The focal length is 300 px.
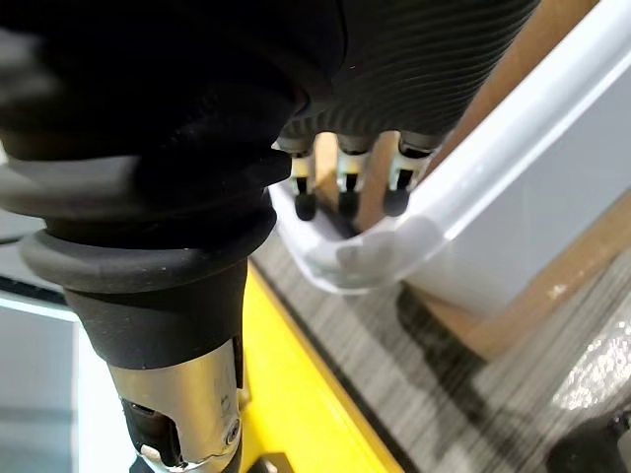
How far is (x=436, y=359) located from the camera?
560 millimetres

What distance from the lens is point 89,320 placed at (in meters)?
0.056

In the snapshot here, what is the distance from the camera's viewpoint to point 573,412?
0.417 metres

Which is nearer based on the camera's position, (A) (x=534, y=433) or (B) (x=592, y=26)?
(B) (x=592, y=26)

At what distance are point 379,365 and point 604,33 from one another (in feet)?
1.984

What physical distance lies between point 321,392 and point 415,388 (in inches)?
7.95

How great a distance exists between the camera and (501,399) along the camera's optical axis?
1.563ft

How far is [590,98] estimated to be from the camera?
136 millimetres

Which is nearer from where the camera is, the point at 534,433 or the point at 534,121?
the point at 534,121

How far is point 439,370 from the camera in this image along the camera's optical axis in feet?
1.804

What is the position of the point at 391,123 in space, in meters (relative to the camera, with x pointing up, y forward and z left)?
(0.036, 0.086, -0.024)

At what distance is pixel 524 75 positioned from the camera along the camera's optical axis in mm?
167

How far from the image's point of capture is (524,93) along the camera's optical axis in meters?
0.133

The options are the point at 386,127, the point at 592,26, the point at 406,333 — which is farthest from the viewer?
the point at 406,333

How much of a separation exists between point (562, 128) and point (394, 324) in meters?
0.544

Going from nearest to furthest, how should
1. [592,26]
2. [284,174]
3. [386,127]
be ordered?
[284,174], [386,127], [592,26]

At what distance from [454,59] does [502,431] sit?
0.580 m

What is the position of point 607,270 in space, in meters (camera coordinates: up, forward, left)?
(-0.033, 0.449, -0.452)

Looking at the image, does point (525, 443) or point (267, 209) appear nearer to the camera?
point (267, 209)

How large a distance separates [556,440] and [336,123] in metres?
0.567

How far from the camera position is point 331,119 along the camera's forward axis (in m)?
0.085

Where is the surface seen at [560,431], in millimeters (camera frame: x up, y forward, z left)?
(-259, 419, -356)

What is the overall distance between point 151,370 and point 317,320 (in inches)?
28.59
